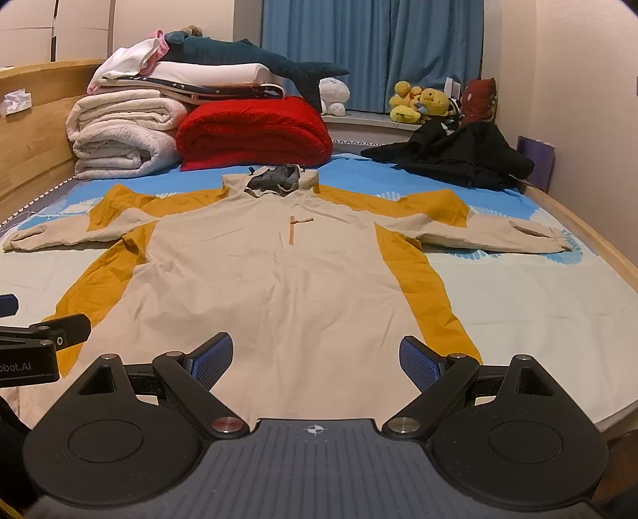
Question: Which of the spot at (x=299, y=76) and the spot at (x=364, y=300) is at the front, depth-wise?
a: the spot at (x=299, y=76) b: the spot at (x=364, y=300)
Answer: b

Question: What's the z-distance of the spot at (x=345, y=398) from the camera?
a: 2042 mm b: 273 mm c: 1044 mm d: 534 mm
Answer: b

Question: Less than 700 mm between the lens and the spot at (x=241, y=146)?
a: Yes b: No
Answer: b

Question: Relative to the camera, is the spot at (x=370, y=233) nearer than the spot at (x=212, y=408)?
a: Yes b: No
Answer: b

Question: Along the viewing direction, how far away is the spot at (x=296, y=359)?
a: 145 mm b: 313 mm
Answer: b

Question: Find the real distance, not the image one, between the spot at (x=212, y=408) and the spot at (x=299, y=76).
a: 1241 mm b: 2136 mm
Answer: a

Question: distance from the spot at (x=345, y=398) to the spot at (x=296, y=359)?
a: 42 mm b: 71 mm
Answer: b

